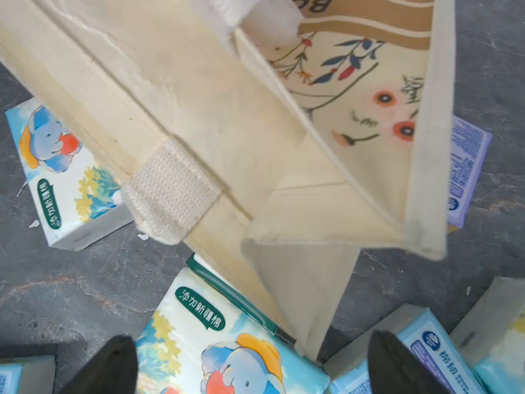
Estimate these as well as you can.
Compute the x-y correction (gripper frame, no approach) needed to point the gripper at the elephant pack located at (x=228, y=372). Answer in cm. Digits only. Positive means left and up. [+1.8, -14.9]
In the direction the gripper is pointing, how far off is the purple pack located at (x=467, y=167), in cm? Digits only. 19.1
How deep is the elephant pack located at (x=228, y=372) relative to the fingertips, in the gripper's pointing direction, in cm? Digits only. 8.9
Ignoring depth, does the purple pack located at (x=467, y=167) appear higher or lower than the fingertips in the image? Higher.
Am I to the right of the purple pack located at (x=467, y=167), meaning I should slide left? No.
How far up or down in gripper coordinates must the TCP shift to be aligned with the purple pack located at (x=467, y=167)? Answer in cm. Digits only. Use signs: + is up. -4.0
